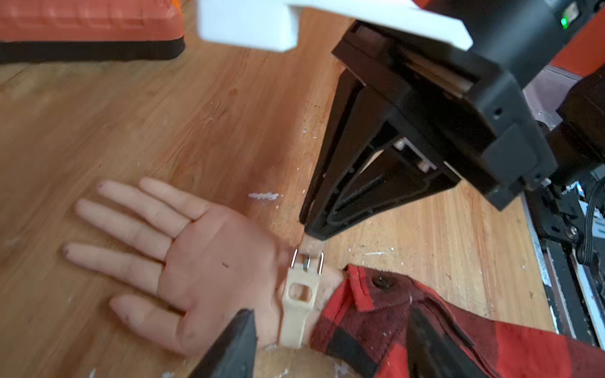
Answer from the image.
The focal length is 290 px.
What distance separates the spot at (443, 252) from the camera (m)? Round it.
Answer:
approximately 0.28 metres
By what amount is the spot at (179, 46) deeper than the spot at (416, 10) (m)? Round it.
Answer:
approximately 0.25 metres
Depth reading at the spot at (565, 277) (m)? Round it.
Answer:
approximately 0.30 metres
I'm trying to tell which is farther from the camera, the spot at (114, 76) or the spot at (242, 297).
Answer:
the spot at (114, 76)
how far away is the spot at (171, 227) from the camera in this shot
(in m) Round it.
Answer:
approximately 0.23 metres
